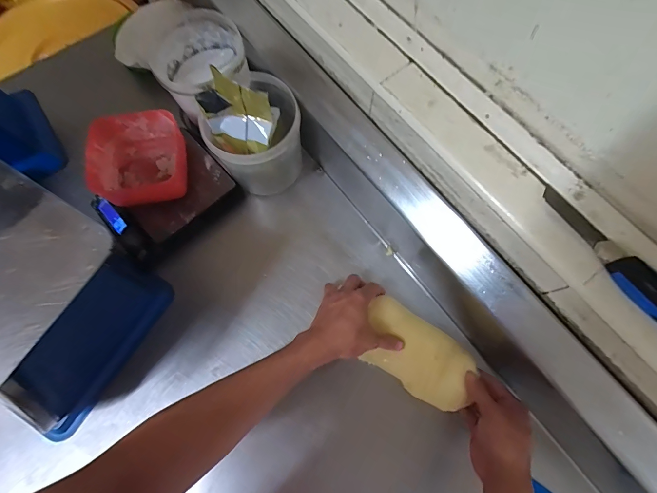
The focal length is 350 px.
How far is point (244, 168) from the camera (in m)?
0.450
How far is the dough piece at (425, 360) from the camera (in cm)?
46.7
